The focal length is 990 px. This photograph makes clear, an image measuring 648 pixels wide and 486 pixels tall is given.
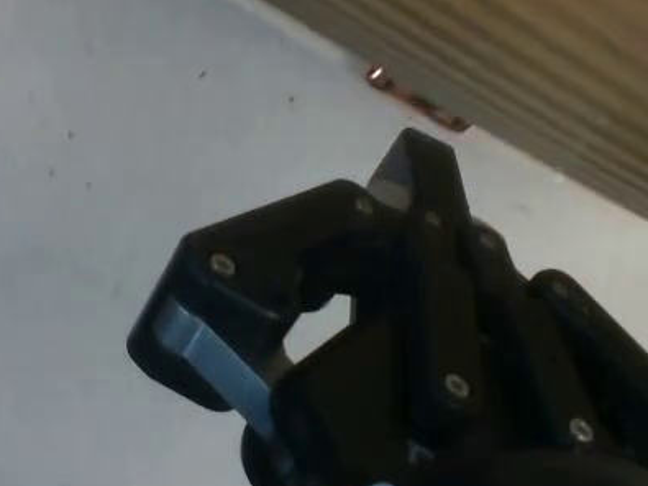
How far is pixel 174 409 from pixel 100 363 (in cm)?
5.9

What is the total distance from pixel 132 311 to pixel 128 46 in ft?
0.528

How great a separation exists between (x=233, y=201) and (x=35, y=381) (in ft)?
0.569

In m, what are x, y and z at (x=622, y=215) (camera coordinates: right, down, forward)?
(0.163, -0.014, 0.559)

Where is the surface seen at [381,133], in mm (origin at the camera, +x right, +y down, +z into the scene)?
(29, -55, 512)

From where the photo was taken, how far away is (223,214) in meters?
0.531

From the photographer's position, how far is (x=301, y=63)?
1.591ft

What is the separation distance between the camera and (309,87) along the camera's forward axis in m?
0.493

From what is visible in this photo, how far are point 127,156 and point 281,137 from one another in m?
0.078

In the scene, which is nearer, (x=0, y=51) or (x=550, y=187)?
(x=0, y=51)

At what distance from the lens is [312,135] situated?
0.508 m

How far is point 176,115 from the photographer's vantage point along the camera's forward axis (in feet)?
1.620

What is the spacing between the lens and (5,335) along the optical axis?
1.850ft

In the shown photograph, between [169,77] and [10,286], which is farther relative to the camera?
[10,286]

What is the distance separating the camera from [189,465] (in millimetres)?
643

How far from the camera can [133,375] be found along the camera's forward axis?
1.943 feet

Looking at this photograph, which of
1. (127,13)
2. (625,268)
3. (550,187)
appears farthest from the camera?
(625,268)

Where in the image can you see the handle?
(410,99)
